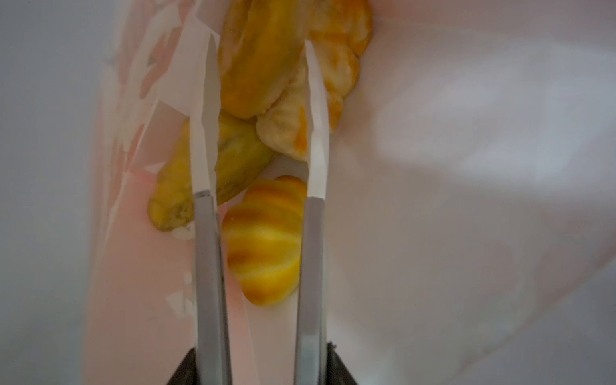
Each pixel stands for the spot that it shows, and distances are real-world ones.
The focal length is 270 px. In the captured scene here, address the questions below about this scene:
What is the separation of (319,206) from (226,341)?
0.183 feet

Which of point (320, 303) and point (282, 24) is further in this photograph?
point (282, 24)

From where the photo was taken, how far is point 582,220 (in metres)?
0.12

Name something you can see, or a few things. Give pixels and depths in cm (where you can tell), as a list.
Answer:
- ridged bun (263, 243): 16.2 cm
- ring-shaped bagel (269, 15)
- fake bread (285, 131): 16.7 cm

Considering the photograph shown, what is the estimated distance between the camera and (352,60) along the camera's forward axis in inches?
7.21

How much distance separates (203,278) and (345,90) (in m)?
0.14

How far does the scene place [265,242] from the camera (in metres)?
0.16

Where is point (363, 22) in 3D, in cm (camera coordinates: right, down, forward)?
(3.3, -10.0, 18.5)

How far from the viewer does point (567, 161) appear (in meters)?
0.12

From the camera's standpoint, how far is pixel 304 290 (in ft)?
0.29

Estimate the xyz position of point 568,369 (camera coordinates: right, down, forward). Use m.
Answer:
(0.090, 0.059, 0.110)

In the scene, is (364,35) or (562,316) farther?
(364,35)

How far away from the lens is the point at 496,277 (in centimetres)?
12.9

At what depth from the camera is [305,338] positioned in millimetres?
82

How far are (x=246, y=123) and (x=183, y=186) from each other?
0.191 feet

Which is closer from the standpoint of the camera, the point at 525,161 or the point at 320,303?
the point at 320,303

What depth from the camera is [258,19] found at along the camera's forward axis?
5.56 inches
